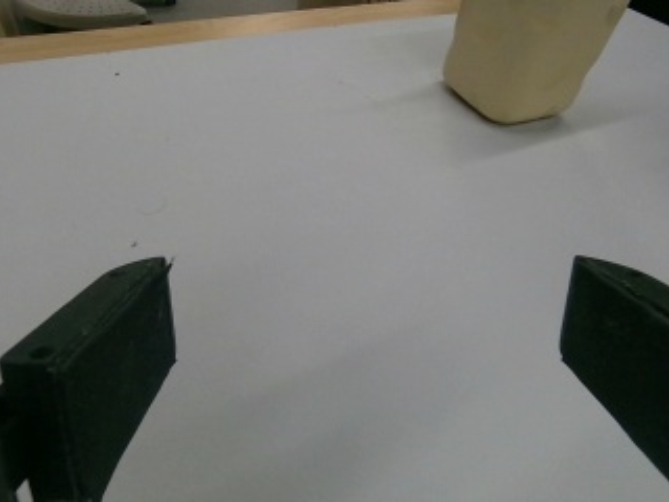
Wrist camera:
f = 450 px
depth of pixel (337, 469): 15.4 cm
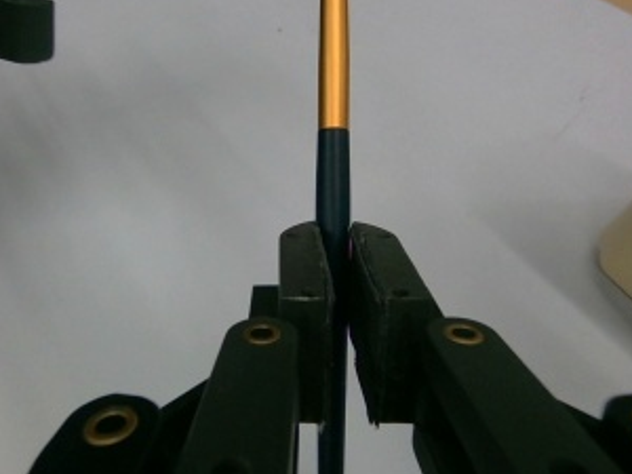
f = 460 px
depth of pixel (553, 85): 29.5 cm
